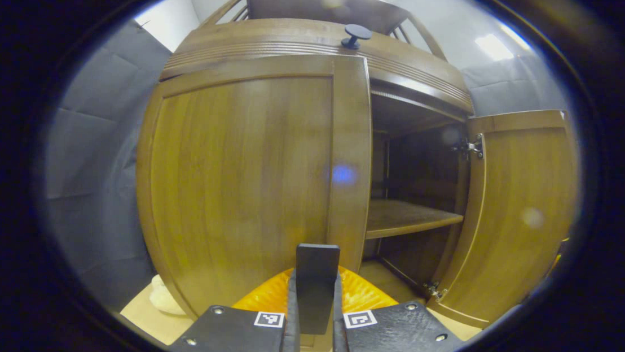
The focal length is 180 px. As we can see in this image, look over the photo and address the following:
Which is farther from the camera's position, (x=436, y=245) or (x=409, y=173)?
(x=409, y=173)

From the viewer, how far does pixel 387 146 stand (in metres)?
0.607

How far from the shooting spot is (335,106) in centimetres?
15.4

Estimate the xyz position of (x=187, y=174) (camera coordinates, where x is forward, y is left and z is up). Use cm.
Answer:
(15.7, 13.1, 0.2)

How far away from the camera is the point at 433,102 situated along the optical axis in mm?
248

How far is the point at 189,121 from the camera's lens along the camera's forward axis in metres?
0.153

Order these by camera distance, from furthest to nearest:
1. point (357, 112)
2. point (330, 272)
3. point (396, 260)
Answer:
point (396, 260)
point (357, 112)
point (330, 272)

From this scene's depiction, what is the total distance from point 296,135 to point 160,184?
174 millimetres

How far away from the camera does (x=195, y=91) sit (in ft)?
0.500

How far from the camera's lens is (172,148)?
155 mm

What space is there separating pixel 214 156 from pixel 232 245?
10.4cm

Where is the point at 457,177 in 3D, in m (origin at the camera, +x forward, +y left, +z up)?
(0.301, -0.319, -0.003)

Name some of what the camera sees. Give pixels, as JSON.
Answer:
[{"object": "round dark knob", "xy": [356, 34]}, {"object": "flat dark handle", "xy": [316, 287]}]

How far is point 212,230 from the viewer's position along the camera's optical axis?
0.520ft

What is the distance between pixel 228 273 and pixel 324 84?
250 millimetres

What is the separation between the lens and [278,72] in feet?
0.498

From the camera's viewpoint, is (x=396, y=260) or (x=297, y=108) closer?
(x=297, y=108)

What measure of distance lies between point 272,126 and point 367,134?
0.086 metres
